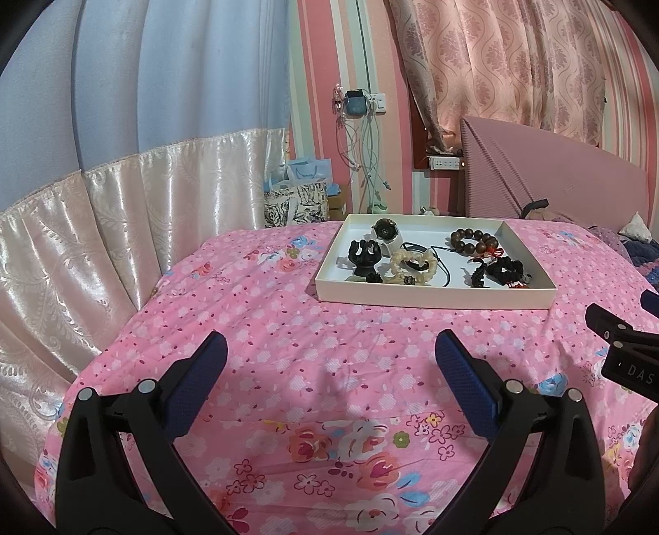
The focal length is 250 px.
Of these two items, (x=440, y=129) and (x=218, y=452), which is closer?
(x=218, y=452)

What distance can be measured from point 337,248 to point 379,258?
3.44 inches

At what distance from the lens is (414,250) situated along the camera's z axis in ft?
1.352

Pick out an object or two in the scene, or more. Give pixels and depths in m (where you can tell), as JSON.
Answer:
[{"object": "satin curtain", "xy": [103, 246]}, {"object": "shallow cream tray", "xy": [433, 296], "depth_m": 0.282}, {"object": "white watch", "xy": [387, 232], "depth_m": 0.445}, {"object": "cream scrunchie", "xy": [412, 263], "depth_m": 0.364}, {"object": "brown bead bracelet", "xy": [473, 242]}, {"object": "black scrunchie", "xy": [505, 268]}]

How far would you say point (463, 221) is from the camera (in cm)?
45.0

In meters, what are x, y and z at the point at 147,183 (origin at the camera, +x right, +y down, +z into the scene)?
(-0.338, -0.147, 0.368)

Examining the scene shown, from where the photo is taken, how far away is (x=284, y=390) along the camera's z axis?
0.212 metres

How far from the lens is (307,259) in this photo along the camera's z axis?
0.419 metres

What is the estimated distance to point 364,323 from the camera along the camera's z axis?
28.6 cm

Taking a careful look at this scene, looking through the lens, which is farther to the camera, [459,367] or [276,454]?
[276,454]

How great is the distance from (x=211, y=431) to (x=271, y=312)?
16.6 centimetres

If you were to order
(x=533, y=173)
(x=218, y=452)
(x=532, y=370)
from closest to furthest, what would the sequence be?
1. (x=218, y=452)
2. (x=532, y=370)
3. (x=533, y=173)

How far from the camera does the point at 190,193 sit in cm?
48.5

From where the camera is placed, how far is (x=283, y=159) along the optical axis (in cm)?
110.2

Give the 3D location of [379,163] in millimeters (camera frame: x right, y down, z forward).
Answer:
(230, -447, 1078)

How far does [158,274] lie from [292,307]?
292 millimetres

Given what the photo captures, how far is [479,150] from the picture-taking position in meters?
0.885

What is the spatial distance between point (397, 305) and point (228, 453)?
0.247 m
